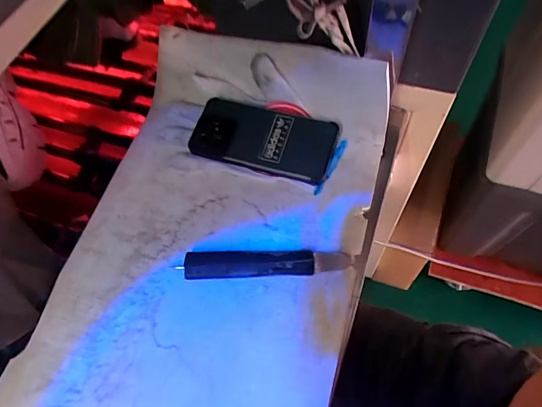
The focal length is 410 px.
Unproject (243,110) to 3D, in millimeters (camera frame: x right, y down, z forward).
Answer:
(-34, -112, 497)

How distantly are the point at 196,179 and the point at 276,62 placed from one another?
16.2cm

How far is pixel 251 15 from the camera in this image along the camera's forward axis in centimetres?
40.8

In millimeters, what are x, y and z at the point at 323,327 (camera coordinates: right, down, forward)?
(50, 118, 391)

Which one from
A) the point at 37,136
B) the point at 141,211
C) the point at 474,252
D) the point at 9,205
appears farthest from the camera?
the point at 474,252

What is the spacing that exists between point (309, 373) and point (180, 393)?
0.118 meters

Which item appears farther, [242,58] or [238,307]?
[242,58]

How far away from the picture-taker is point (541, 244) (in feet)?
2.899

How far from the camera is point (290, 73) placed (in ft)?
1.514

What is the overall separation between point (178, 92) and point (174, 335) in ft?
0.947

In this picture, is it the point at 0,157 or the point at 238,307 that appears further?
the point at 0,157

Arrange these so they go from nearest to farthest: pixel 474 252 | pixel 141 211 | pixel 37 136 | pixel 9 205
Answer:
pixel 9 205 < pixel 141 211 < pixel 37 136 < pixel 474 252

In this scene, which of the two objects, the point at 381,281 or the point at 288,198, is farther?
the point at 381,281

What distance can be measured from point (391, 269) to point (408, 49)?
0.712 m

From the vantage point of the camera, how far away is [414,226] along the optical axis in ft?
3.326

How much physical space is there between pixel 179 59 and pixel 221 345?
13.31 inches

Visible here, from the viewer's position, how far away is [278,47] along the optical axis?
475 millimetres

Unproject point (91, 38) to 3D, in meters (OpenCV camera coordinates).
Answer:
(-0.246, -0.226, 0.565)

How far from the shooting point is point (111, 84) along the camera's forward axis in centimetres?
60.3

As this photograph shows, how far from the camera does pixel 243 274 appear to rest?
41.3 cm

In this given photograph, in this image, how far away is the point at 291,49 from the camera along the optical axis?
481 mm

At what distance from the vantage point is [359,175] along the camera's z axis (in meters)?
0.475

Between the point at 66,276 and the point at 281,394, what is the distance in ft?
0.820
